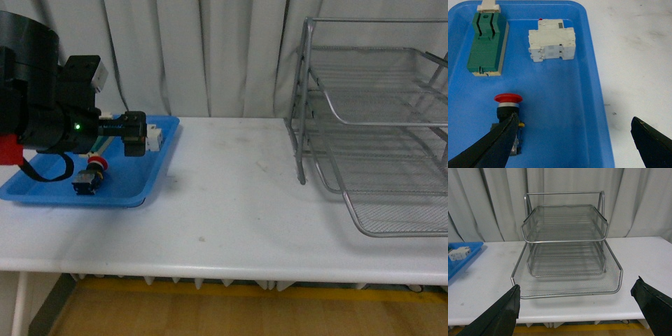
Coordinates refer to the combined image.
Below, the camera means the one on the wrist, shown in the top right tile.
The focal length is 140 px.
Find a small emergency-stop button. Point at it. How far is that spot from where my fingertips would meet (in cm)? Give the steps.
Where the fingertips would meet: at (572, 115), depth: about 10.2 cm
Small emergency-stop button: at (508, 99), depth: about 18.4 cm
Forward = object depth - fingertip depth = 18.4 - 10.2 = 8.2 cm
Right of the fingertips: about -7.6 cm
Down from the fingertips: about -0.4 cm
Straight-line distance = sqrt(forward^2 + right^2 + down^2) = sqrt(8.2^2 + (-7.6)^2 + (-0.4)^2) = 11.2 cm
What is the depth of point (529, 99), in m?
0.220
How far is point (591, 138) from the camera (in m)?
0.186
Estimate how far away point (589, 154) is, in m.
0.183
